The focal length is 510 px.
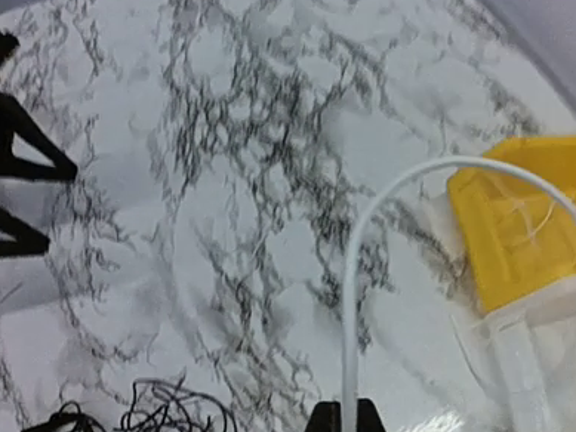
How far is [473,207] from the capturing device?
1.264ft

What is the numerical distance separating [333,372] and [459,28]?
1.385 ft

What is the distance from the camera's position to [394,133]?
471mm

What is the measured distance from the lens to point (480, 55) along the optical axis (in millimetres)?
529

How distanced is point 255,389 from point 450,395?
0.467 ft

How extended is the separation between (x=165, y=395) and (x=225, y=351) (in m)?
0.057

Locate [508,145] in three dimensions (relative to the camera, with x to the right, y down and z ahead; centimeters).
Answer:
(17.2, -5.3, 37.0)

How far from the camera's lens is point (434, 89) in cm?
50.1

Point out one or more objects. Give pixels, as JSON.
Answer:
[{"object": "thin whitish cable", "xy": [347, 315]}]

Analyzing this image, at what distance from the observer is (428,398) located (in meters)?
0.350

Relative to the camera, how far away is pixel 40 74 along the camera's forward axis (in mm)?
519

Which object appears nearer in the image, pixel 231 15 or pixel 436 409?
pixel 436 409

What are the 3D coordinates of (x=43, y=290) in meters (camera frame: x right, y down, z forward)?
(-0.204, 0.065, 0.393)

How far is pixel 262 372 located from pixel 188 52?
34.7 cm

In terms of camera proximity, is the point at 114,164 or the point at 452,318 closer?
the point at 452,318

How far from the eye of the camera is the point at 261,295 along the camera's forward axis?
1.290ft

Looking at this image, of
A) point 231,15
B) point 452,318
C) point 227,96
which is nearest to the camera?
point 452,318

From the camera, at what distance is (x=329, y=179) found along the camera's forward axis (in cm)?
44.6
